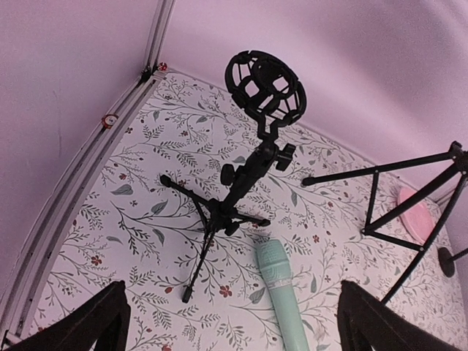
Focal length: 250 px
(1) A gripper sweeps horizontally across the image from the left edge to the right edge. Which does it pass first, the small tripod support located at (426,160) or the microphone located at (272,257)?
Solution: the microphone
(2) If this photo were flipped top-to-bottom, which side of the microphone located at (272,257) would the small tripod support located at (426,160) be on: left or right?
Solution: right
